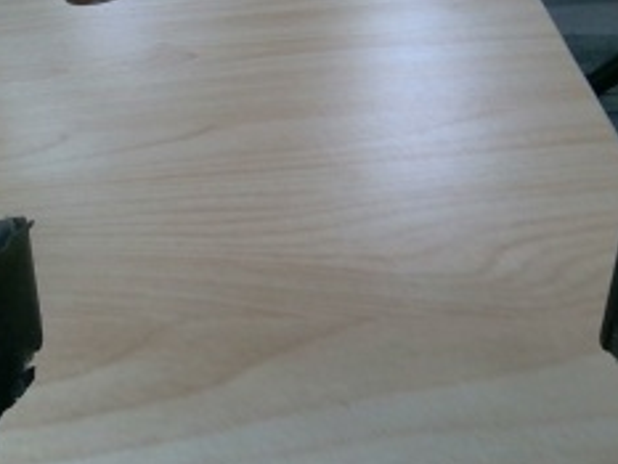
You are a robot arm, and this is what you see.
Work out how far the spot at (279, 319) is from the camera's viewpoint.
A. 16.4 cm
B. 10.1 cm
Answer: A. 16.4 cm
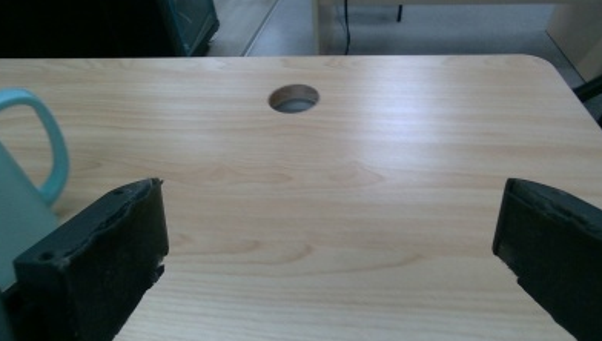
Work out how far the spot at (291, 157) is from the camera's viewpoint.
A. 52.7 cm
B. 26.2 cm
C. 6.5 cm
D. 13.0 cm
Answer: B. 26.2 cm
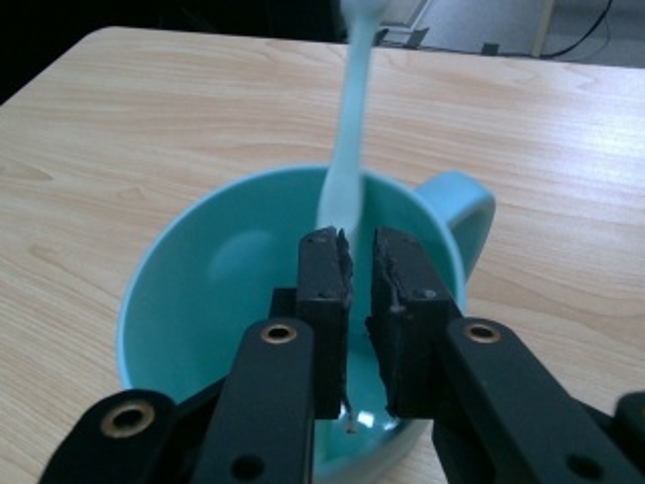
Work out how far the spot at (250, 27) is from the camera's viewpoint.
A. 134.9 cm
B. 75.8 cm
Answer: A. 134.9 cm
